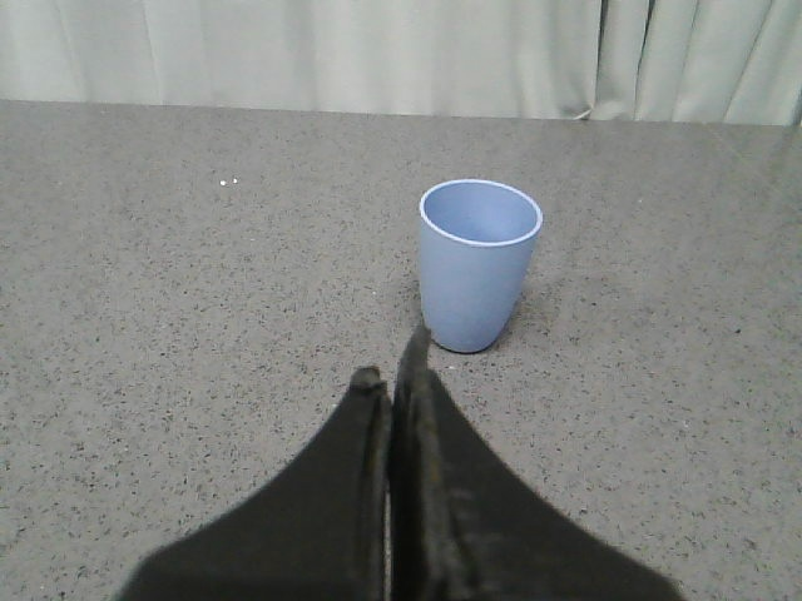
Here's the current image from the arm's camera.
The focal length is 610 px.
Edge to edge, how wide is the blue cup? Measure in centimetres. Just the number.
7

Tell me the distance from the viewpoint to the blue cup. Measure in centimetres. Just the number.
44

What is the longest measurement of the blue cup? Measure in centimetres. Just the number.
12

